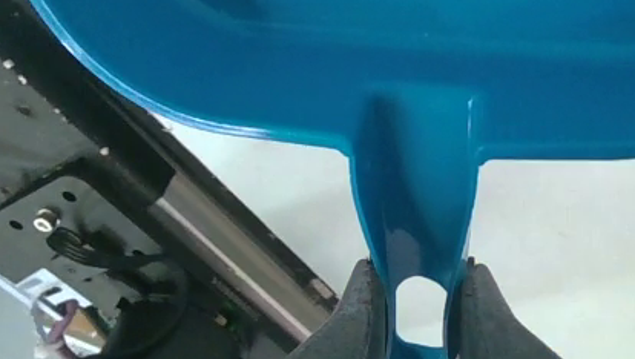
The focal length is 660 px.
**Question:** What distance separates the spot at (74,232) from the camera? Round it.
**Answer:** ~33 cm.

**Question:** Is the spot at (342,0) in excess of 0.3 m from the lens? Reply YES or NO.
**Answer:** NO.

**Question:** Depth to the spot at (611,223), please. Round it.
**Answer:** ~26 cm.

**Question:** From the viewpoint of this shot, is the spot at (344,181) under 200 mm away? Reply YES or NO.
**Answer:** NO.

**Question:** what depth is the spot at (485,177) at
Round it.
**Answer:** ~26 cm.

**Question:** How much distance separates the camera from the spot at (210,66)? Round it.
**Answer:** ~11 cm.

